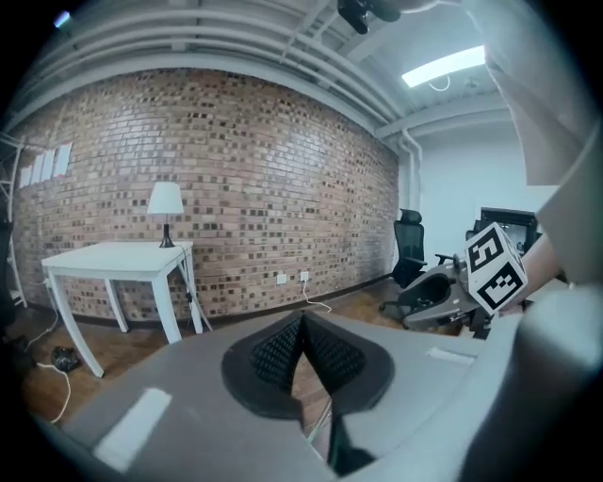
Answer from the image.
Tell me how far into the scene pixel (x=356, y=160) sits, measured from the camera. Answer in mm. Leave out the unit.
1623

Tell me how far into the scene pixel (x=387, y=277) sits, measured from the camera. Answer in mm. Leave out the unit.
2368

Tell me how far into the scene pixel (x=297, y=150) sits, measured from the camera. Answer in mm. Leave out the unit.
1226

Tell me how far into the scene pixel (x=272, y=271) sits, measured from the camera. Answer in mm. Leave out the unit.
1282

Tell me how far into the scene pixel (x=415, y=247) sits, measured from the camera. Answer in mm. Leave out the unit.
1385

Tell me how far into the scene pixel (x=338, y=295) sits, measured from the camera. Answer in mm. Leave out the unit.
1759

